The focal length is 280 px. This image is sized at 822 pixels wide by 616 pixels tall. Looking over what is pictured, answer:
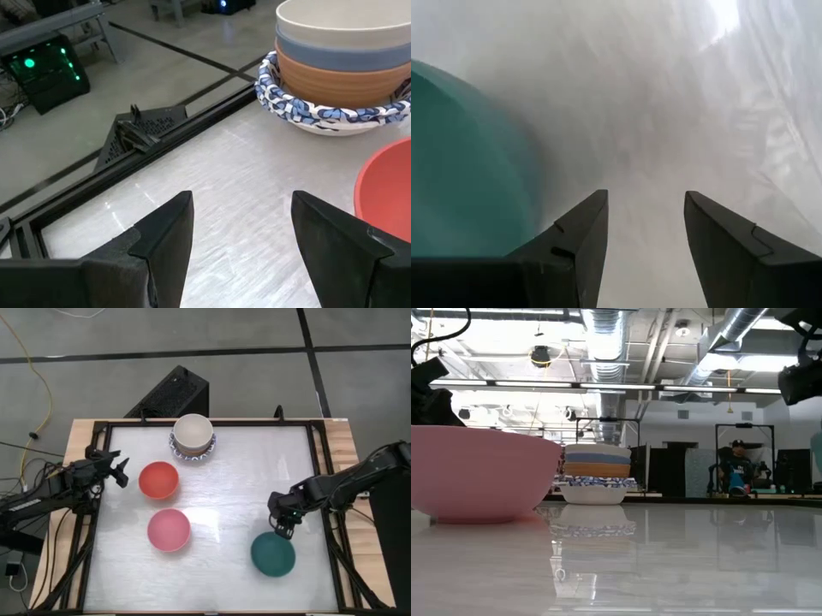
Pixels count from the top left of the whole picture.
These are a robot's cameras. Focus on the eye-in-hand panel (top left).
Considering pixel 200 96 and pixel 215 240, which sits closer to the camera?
pixel 215 240

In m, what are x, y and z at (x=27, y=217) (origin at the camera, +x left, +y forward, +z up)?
(0.191, 0.303, -0.069)

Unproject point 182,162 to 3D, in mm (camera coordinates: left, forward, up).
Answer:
(28, 350, -10)

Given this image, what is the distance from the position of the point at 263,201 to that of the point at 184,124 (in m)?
0.156

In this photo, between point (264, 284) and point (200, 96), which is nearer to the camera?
point (264, 284)

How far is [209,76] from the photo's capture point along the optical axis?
1.885m

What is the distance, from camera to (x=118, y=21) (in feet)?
11.173

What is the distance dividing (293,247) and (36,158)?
1.640 meters

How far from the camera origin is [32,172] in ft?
4.776

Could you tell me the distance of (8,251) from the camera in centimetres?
27.8

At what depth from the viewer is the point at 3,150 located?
1672 mm

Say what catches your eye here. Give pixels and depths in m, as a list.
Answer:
- blue bowl [354, 60]: 0.241 m
- blue-patterned white bowl [342, 112]: 0.252 m
- cream bowl [358, 20]: 0.321 m
- orange bowl [351, 79]: 0.251 m

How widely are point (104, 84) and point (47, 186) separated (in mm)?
1009

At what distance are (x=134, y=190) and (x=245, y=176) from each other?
131 mm

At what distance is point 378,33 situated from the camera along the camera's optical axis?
0.739 ft

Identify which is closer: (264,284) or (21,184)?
(264,284)

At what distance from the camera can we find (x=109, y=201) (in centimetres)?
32.1

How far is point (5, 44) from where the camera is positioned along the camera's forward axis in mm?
1725
